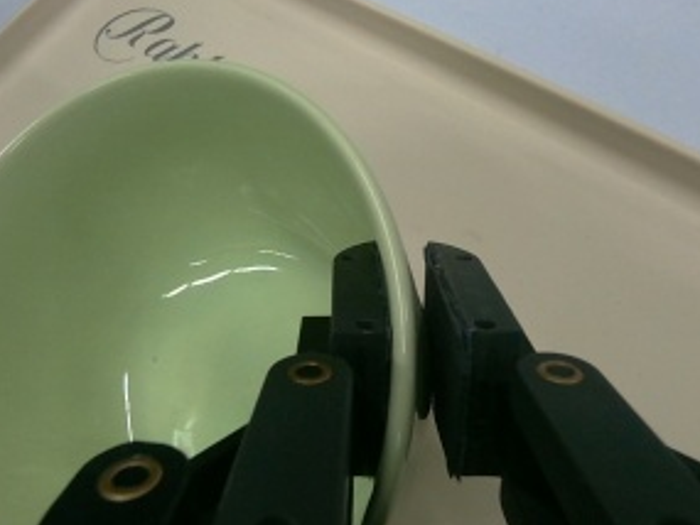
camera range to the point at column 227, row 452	0.065 m
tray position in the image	column 622, row 256
